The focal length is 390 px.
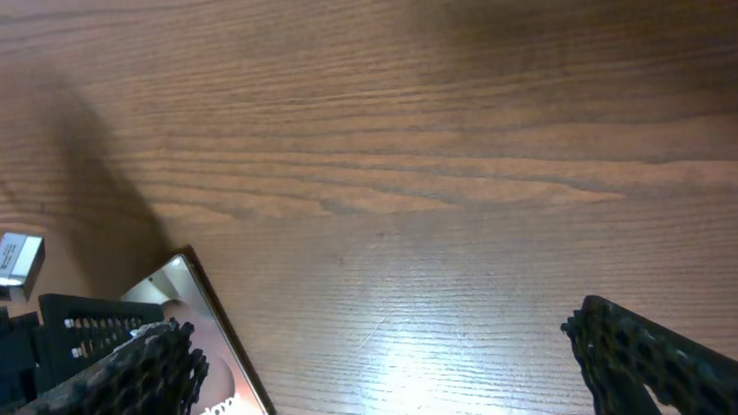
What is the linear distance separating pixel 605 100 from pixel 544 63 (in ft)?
0.150

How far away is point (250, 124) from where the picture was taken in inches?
12.62

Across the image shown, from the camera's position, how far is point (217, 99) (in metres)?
0.330

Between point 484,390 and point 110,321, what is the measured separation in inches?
10.86

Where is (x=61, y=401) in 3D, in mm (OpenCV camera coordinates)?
(-49, 31, 62)

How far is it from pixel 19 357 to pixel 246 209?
0.168 meters

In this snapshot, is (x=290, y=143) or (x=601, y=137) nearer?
(x=601, y=137)

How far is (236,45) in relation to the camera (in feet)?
1.064

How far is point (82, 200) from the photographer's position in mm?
372

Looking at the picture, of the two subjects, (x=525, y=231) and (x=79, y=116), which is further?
(x=79, y=116)

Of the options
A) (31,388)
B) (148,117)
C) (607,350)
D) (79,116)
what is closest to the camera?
(607,350)

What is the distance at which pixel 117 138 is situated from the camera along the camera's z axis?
0.360 m

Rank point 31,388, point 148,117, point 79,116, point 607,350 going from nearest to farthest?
1. point 607,350
2. point 31,388
3. point 148,117
4. point 79,116

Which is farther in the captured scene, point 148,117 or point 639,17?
point 148,117

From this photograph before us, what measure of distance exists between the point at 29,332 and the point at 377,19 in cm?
31.7

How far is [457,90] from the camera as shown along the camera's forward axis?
0.275 meters

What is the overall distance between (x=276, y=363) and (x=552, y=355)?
0.208 metres

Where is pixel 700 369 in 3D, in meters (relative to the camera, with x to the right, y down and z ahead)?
(0.052, 0.025, 0.061)

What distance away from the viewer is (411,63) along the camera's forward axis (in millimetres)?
284

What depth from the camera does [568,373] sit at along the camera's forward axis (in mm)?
88

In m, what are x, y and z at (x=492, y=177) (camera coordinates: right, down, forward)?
(0.086, -0.021, 0.269)

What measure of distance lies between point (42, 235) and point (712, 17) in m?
0.580

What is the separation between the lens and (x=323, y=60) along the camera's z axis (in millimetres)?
303
